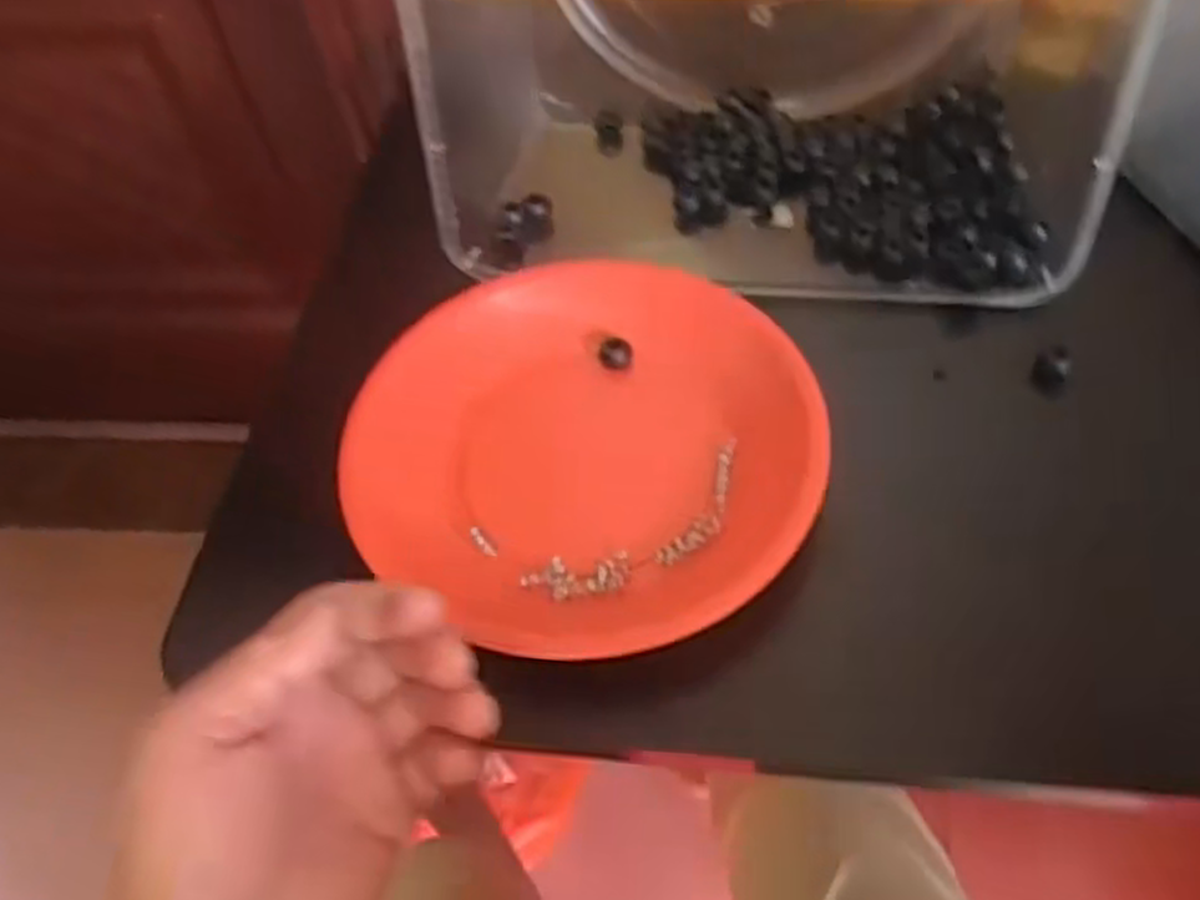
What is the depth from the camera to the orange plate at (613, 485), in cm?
42.4
